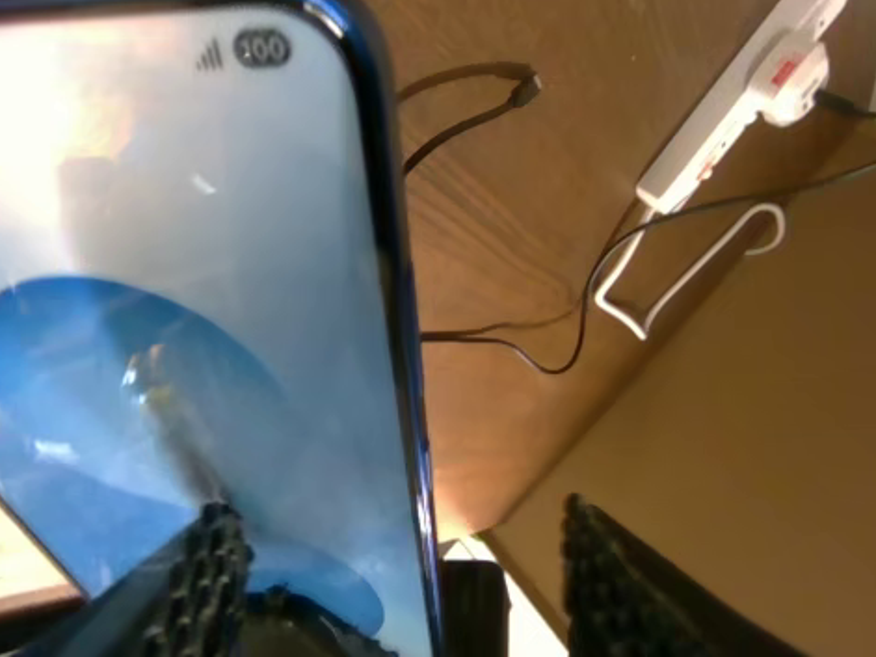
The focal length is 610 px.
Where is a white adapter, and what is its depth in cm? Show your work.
Location: (769, 82)
Edges: (722, 76), (784, 124)
Apparent span = √((784 − 722)² + (124 − 76)²) = 78 px
True span ≈ 6.1 cm
Depth = focal length × true span ÷ apparent span = 610 × 6.1 ÷ 78 = 47.7 cm
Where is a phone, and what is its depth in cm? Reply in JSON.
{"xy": [112, 257], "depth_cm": 6.6}
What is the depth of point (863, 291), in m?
0.80
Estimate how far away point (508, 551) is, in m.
0.97
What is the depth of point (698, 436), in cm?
87.4
